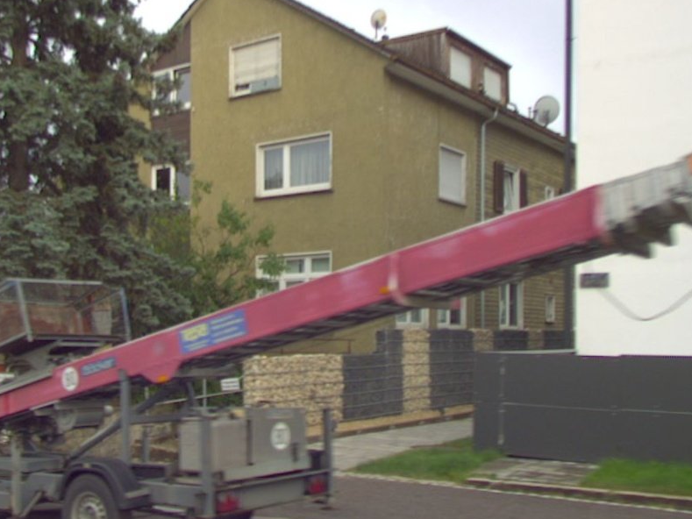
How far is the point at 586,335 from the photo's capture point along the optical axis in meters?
13.3

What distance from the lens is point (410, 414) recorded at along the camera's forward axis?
15.5 metres

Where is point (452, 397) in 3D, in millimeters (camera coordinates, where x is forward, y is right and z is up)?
(16969, 1977, -2556)

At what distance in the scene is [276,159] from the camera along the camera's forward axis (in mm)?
22676

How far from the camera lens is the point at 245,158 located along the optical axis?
74.3ft

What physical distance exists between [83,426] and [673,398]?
5.81 metres

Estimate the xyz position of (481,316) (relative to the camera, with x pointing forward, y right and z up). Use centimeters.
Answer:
(2479, 364, -152)

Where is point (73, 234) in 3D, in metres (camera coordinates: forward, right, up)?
(13.95, -4.46, 0.42)

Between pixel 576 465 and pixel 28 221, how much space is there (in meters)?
8.71

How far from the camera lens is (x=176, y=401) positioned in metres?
6.85

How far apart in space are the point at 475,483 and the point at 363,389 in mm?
5545

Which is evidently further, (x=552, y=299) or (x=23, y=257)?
(x=552, y=299)

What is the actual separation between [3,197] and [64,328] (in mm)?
6356

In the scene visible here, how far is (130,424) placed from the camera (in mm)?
6466

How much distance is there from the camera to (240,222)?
61.8 ft

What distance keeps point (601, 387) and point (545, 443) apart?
2.69 ft

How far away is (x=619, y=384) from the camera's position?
9461 mm

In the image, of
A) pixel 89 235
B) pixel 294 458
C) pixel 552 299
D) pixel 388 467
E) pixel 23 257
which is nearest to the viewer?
pixel 294 458

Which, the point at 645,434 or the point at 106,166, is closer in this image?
the point at 645,434

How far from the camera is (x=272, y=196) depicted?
22.3 metres

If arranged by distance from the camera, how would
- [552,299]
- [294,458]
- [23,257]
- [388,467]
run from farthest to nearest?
[552,299], [23,257], [388,467], [294,458]

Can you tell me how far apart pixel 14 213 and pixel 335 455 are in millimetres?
8780

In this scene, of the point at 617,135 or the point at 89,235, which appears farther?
the point at 89,235
